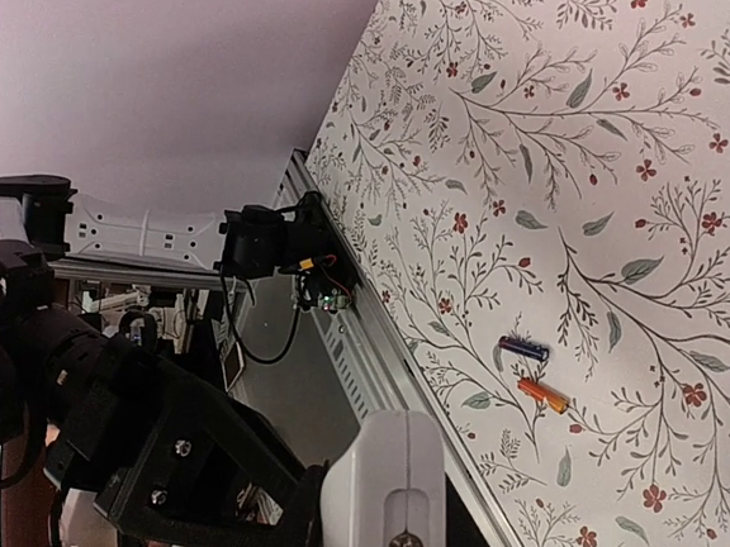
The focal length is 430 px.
The picture puts pixel x=240, y=157 at a depth of 69.3 cm.
The picture puts pixel x=66, y=381 at a depth of 16.2 cm.
The picture puts pixel x=512, y=106 at a depth of 33.8 cm.
The picture puts pixel x=230, y=380 at a depth of 93.4 cm.
The picture puts pixel x=108, y=70 at a depth of 50.7 cm.
